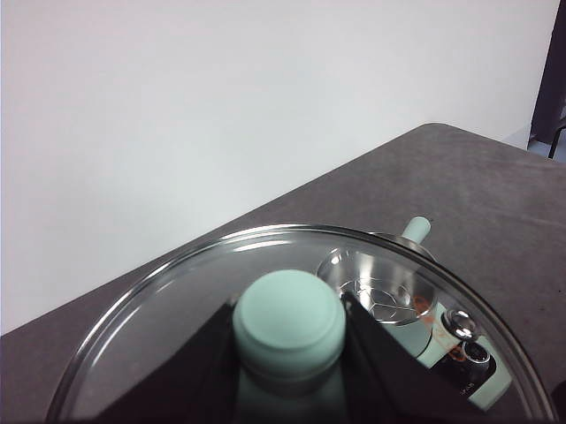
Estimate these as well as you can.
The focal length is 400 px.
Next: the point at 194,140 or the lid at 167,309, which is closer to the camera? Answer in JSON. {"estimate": "lid at 167,309"}
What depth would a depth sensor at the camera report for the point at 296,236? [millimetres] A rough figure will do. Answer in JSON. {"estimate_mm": 180}
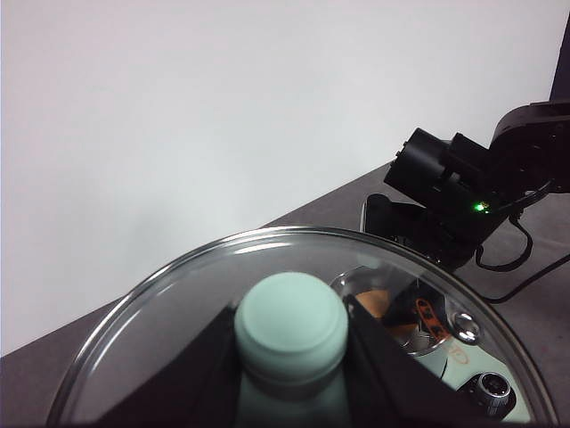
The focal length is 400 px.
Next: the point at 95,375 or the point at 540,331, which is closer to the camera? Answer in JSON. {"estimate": "point at 95,375"}
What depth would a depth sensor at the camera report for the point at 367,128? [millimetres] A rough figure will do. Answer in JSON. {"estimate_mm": 955}
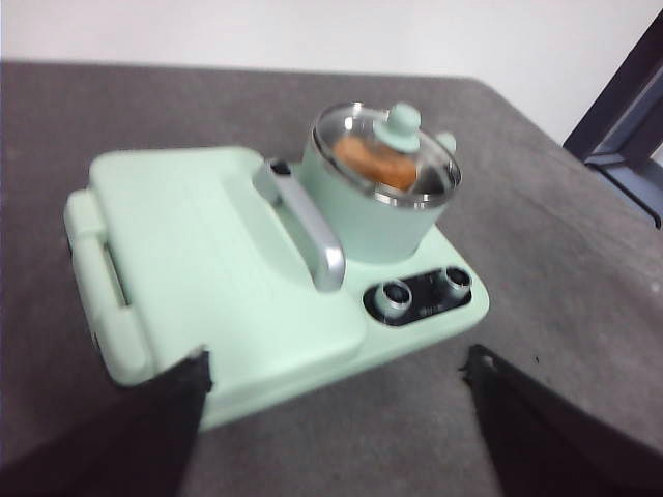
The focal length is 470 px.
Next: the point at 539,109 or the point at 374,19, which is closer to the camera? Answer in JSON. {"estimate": "point at 374,19"}
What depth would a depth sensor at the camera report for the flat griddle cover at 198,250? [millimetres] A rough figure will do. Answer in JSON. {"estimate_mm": 374}
